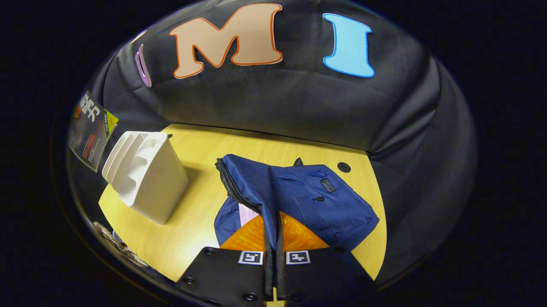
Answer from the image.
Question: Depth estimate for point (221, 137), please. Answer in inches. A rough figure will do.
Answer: 24 in.

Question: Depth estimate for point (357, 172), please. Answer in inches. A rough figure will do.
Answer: 18 in.

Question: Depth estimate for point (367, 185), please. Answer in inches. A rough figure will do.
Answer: 16 in.

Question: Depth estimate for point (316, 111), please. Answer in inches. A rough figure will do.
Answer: 17 in.

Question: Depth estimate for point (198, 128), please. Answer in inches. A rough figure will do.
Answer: 26 in.

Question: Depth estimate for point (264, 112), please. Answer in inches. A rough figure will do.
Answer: 19 in.

